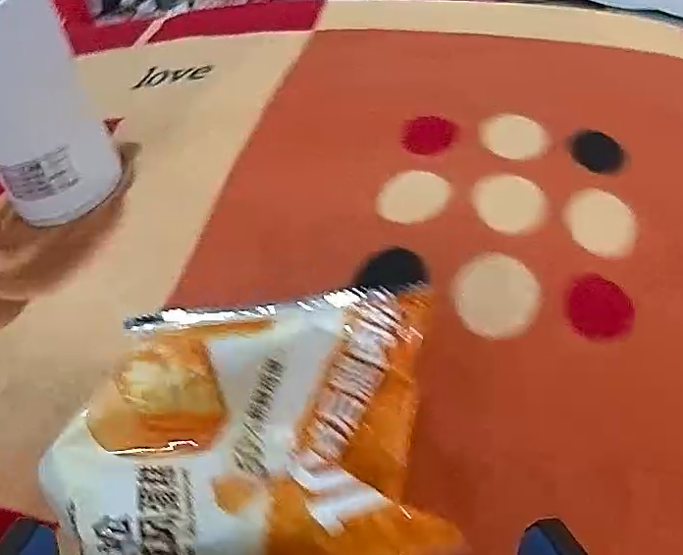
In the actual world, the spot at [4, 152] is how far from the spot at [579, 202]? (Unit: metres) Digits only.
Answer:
0.266
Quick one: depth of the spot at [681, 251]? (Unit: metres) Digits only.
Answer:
0.228
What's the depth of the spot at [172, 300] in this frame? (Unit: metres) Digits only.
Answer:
0.242
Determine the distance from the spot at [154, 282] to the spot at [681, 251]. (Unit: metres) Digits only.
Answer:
0.225
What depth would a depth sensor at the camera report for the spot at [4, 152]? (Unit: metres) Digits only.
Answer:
0.257
